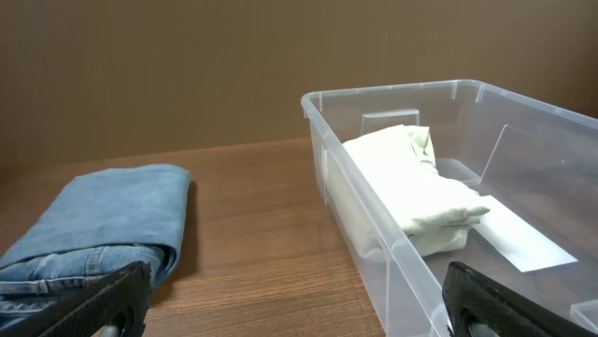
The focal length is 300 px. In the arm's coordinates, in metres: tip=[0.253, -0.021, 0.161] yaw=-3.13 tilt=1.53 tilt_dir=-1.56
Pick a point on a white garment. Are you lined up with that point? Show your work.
White garment: pixel (434, 207)
Where the gripper would land if lowered straight down: below the picture
Gap right in the picture ≈ 0.125 m
Gap up in the picture ≈ 0.168 m
Picture right, in the arm's axes = (cos(yaw), sin(yaw)) = (cos(-3.13), sin(-3.13)) = (-1.000, -0.012)
Picture up, in the arm's axes = (-sin(yaw), cos(yaw)) = (0.012, -1.000)
Move = gap right × picture right + gap up × picture up = 0.125 × (-1.000, -0.012) + 0.168 × (0.012, -1.000) = (-0.123, -0.170) m
New position = tip + move = (0.253, -0.021) + (-0.123, -0.170) = (0.130, -0.191) m
Distance to move = √((-0.123)² + (-0.170)²) = 0.210 m
Lined up (within 0.02 m)? 0.210 ≥ 0.02, so no
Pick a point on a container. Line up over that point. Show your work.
Container: pixel (516, 144)
Where the gripper would land if lowered straight down: below the picture
Gap right in the picture ≈ 0.279 m
Gap up in the picture ≈ 0.294 m
Picture right, in the arm's axes = (cos(yaw), sin(yaw)) = (cos(-3.13), sin(-3.13)) = (-1.000, -0.012)
Picture up, in the arm's axes = (-sin(yaw), cos(yaw)) = (0.012, -1.000)
Move = gap right × picture right + gap up × picture up = 0.279 × (-1.000, -0.012) + 0.294 × (0.012, -1.000) = (-0.275, -0.297) m
New position = tip + move = (0.253, -0.021) + (-0.275, -0.297) = (-0.022, -0.318) m
Distance to move = √((-0.275)² + (-0.297)²) = 0.405 m
Lined up to begin with (within 0.02 m)? 0.405 ≥ 0.02, so no
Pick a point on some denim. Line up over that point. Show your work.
Denim: pixel (110, 224)
Where the gripper would land if lowered straight down: below the picture
Gap right in the picture ≈ -0.215 m
Gap up in the picture ≈ 0.196 m
Picture right, in the arm's axes = (cos(yaw), sin(yaw)) = (cos(-3.13), sin(-3.13)) = (-1.000, -0.012)
Picture up, in the arm's axes = (-sin(yaw), cos(yaw)) = (0.012, -1.000)
Move = gap right × picture right + gap up × picture up = -0.215 × (-1.000, -0.012) + 0.196 × (0.012, -1.000) = (0.217, -0.193) m
New position = tip + move = (0.253, -0.021) + (0.217, -0.193) = (0.470, -0.214) m
Distance to move = √(0.217² + (-0.193)²) = 0.290 m
Lined up to begin with (within 0.02 m)? 0.290 ≥ 0.02, so no
